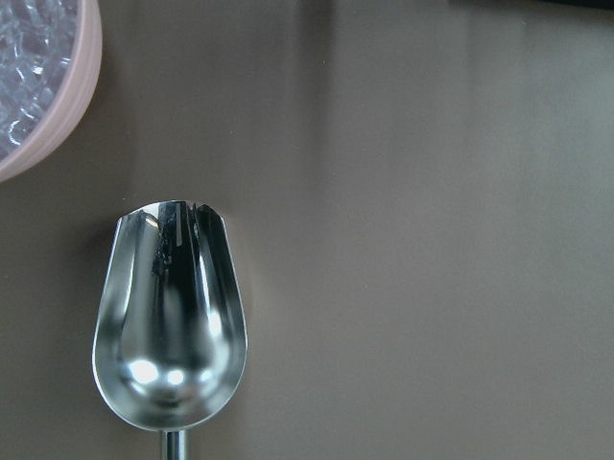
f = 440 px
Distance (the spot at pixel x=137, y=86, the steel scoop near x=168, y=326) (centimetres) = 16.8
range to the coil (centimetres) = not in the image
